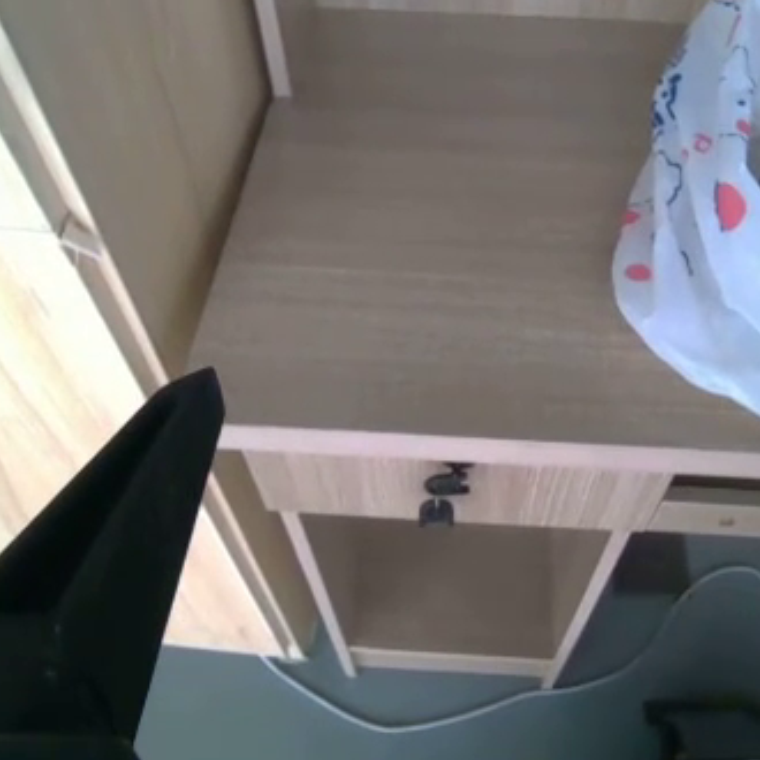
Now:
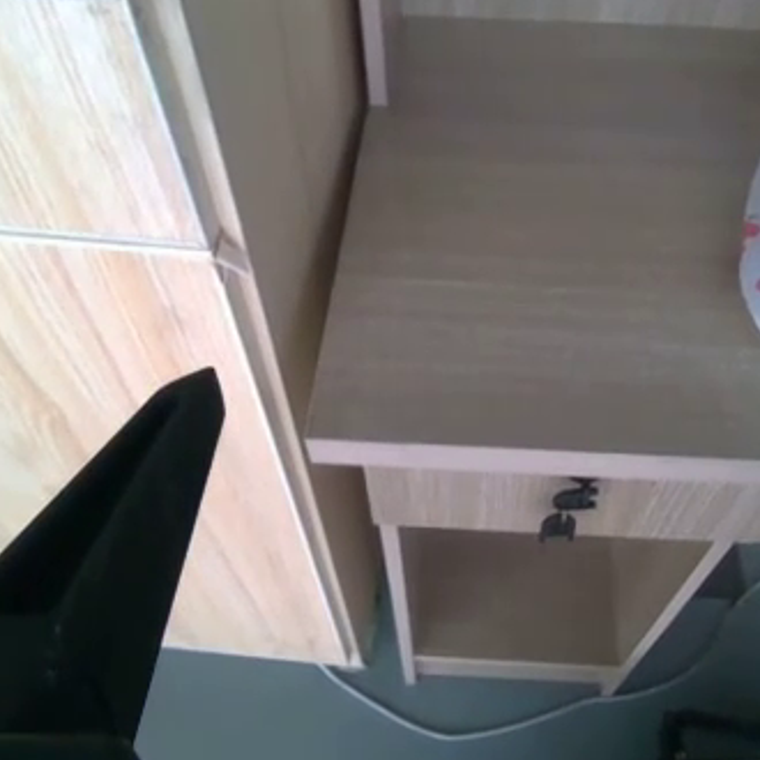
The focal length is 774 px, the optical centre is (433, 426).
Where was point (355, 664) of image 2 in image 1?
[295, 655]
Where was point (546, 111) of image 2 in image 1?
[450, 102]
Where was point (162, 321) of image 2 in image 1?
[25, 304]
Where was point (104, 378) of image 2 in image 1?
out of view
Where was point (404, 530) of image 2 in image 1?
[304, 517]
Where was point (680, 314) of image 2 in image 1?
[558, 301]
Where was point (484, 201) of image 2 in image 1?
[377, 190]
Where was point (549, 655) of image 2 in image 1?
[484, 647]
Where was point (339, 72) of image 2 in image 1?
[231, 61]
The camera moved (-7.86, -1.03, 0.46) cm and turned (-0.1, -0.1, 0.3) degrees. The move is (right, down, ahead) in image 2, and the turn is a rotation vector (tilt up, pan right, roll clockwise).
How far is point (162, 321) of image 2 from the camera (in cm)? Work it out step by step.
Match in image 1: (25, 304)
Lens distortion: small
With the camera's turn undone = (25, 304) rotated by (0.1, 0.1, -0.3) degrees = (26, 305)
Parallax in x = 26 − 162 = -136 px
Pixels from centre = 26 − 433 = -407 px
Depth = (focal length × move right − pixels from centre × move ahead) ÷ parallax = (774 × (-7.86) − (-407) × 0.46) ÷ (-136) = (-6083.64 − (-187.22)) ÷ (-136) = -5896.42 ÷ (-136) = 43.4 cm
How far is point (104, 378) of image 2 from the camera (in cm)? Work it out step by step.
Match in image 1: out of view, so can't triangulate
Depth ≈ 48.5 cm
